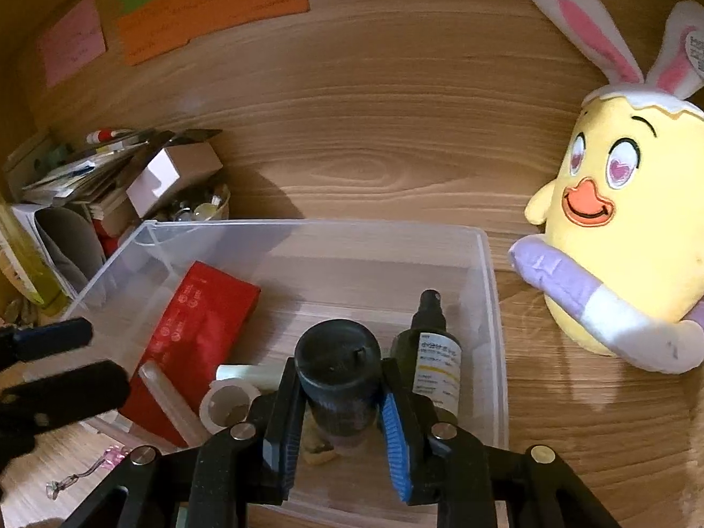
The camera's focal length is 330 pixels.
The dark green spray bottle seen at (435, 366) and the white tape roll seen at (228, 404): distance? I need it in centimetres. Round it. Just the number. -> 12
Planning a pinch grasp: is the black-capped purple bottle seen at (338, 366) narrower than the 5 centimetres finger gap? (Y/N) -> Y
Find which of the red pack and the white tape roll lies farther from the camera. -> red pack
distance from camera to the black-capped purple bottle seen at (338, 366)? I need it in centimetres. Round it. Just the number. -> 10
